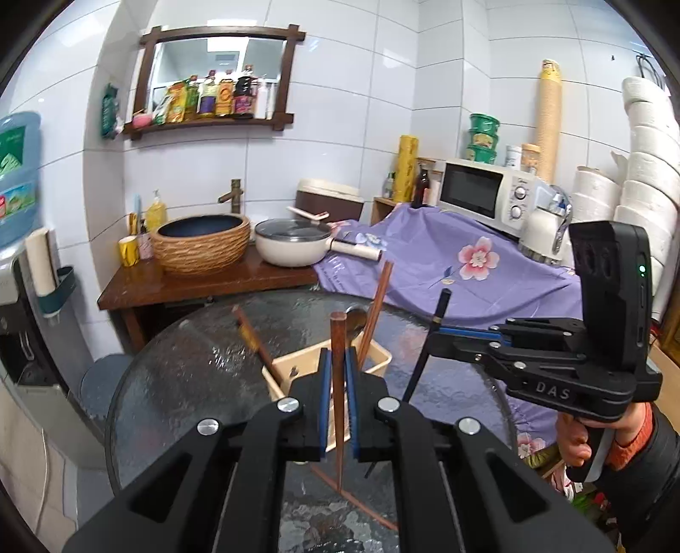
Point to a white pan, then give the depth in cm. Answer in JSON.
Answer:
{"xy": [293, 245], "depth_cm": 84.0}

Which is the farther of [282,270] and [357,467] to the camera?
[282,270]

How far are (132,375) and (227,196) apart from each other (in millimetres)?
800

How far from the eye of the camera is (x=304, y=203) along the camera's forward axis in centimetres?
106.2

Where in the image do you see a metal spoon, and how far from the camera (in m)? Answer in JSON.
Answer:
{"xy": [355, 326], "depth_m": 0.330}

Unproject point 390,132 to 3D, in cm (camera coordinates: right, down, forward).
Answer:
(28.8, -87.1, 125.4)

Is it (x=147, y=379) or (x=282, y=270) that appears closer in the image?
(x=147, y=379)

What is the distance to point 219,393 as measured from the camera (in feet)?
1.332

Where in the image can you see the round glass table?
(196,383)

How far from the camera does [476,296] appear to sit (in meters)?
0.784

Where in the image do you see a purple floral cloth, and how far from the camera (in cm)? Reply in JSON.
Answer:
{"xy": [446, 268], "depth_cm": 93.0}

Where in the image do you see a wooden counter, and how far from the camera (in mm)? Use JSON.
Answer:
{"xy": [204, 281], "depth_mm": 770}

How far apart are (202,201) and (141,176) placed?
341mm

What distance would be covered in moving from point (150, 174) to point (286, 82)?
737 mm

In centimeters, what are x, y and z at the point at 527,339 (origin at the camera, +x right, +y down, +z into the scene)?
(13.9, 3.9, 15.4)

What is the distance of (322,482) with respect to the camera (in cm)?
28.5

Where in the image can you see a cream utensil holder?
(374, 360)

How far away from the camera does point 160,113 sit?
26.67 inches

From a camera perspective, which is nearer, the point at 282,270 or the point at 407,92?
the point at 282,270

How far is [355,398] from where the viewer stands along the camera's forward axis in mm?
83

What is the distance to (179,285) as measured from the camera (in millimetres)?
726

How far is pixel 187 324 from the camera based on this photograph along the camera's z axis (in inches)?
22.39

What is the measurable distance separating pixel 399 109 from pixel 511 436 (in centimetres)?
155.4
